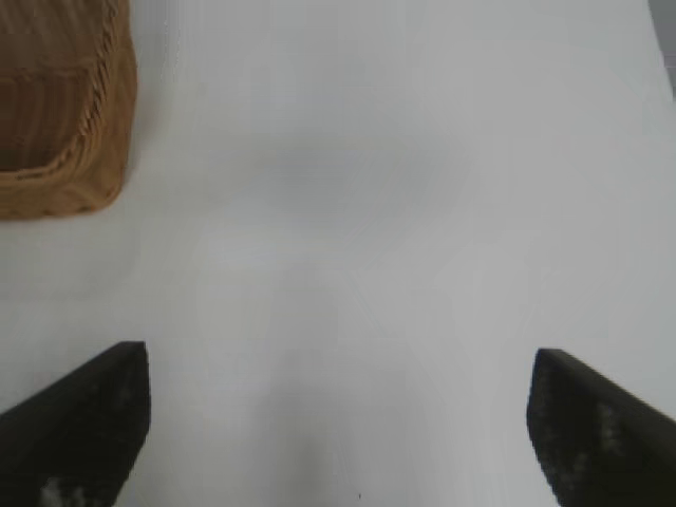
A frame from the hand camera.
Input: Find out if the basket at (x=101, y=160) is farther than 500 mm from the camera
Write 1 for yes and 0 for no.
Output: 0
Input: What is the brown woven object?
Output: It looks like a wicker-style basket.
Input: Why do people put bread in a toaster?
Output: To make it warm, crisp and browned.
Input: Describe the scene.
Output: A mostly empty, pale, slightly shiny surface fills the view. Part of a brown woven basket shows at the upper left. Two dark gripper fingers reach in from the lower corners.
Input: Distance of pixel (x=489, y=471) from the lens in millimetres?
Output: Roughly 303 mm.
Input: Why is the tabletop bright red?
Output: It isn't red; it's white or pale grey.
